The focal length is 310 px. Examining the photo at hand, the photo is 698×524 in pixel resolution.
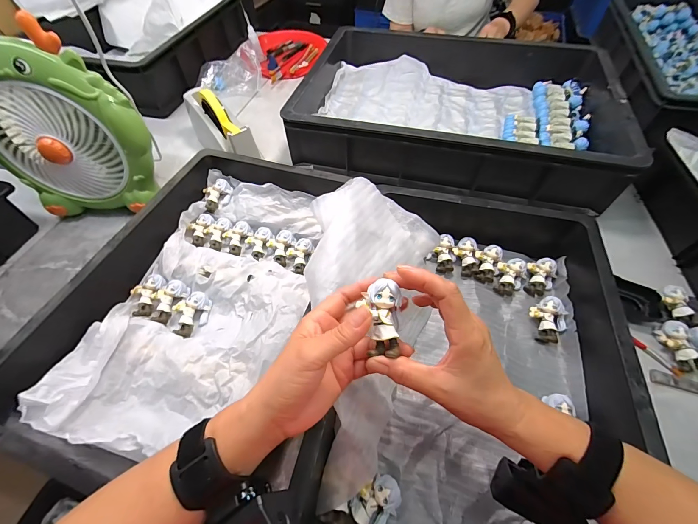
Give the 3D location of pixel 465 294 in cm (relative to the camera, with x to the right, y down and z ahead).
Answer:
(17.2, 4.8, 44.9)

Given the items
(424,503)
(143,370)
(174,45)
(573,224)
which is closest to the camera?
(424,503)

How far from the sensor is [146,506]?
8.29 inches

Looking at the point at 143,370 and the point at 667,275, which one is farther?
the point at 667,275

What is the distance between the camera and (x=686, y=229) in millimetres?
439

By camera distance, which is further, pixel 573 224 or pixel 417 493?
pixel 573 224

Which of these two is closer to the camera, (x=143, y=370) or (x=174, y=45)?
(x=143, y=370)

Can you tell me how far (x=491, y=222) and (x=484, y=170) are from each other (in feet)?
0.28

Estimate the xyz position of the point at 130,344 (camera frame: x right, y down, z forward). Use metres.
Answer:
(-0.272, 0.102, 0.380)

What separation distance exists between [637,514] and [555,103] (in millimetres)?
683

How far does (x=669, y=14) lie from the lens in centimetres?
72.6

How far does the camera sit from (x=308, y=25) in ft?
6.23

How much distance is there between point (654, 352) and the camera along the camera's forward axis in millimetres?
394

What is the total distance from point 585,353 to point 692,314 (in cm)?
16.5

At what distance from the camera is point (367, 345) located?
0.880 ft

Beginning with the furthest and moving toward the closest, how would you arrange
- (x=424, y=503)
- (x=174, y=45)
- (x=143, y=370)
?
(x=174, y=45)
(x=143, y=370)
(x=424, y=503)

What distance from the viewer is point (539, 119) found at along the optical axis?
60.1 cm

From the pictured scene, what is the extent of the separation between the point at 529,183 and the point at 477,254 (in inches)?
6.41

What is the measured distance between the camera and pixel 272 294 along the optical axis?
393 millimetres

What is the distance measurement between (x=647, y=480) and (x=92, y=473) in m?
0.43

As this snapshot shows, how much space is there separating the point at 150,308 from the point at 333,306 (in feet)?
1.02

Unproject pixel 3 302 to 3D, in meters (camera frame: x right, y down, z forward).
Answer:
(-0.531, 0.063, 0.468)

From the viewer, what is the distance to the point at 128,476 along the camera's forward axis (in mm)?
222
